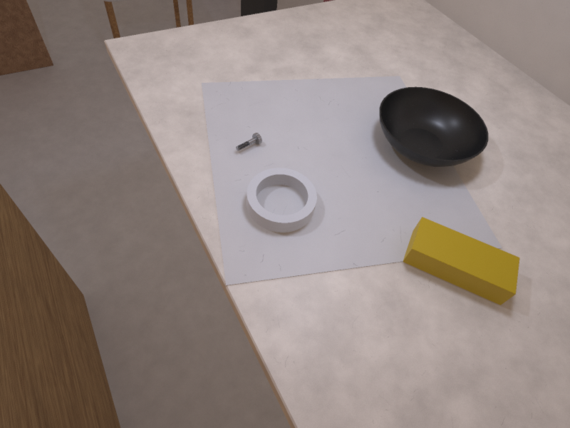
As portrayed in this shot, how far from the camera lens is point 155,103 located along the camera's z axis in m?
0.690

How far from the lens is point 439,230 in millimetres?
539

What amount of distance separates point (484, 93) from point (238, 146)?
0.541 m

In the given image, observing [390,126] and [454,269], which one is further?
[390,126]

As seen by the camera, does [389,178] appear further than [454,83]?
No

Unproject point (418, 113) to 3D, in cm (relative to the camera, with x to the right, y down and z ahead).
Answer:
(24.7, -18.6, 72.0)

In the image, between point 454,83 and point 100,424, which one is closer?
point 454,83

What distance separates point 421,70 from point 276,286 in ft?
1.985

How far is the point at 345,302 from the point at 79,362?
2.765 feet

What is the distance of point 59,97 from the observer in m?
2.038

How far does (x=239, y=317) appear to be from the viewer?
49.1cm

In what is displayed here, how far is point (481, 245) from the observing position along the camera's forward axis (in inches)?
20.93

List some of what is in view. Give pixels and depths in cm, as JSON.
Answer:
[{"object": "block", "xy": [463, 261], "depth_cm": 51.3}, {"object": "bolt", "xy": [254, 139], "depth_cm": 64.1}, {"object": "bowl", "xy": [432, 127], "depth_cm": 71.7}]

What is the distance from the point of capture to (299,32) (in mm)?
879

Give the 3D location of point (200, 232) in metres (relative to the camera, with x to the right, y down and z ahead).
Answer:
(-0.118, 0.025, 0.543)

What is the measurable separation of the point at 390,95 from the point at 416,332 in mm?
406

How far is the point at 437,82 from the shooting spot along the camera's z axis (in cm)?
81.8

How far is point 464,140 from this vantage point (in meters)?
0.683
